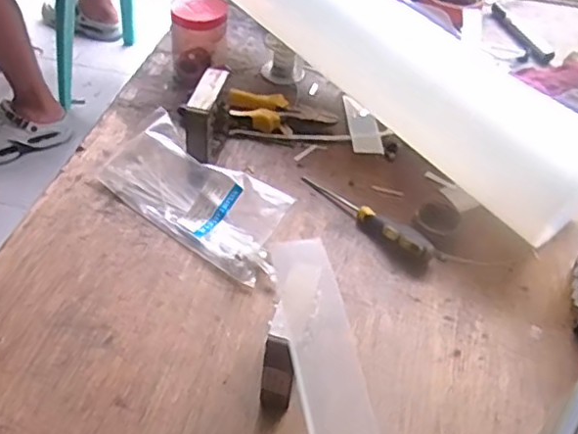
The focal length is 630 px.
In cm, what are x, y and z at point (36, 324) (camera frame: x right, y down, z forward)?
(-18.6, 7.9, 45.7)

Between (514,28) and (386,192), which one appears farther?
(514,28)

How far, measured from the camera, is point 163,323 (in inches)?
18.38

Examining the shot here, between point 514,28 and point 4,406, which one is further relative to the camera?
point 514,28

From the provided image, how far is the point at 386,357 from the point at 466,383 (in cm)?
5.8

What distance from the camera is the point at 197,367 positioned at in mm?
443

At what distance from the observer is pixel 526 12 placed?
0.895m

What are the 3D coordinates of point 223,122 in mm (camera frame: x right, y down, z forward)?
(-65, -93, 618)

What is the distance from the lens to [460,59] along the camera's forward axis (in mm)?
718

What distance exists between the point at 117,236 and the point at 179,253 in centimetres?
5.6

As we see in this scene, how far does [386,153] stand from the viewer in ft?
2.052

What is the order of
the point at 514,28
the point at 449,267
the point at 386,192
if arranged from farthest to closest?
the point at 514,28
the point at 386,192
the point at 449,267

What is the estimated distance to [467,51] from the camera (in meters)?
0.720

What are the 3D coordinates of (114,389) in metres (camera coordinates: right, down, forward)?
(-0.119, 0.118, 0.426)

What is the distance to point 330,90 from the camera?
0.708 metres

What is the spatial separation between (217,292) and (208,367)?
65 millimetres

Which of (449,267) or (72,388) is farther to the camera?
(449,267)

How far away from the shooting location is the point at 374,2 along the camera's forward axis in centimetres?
72.0

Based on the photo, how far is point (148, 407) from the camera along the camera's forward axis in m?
0.420

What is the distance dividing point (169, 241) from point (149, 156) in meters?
0.097

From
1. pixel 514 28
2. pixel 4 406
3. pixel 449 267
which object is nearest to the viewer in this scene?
pixel 4 406

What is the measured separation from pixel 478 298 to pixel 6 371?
1.185 ft

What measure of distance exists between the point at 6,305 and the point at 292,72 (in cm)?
39.9
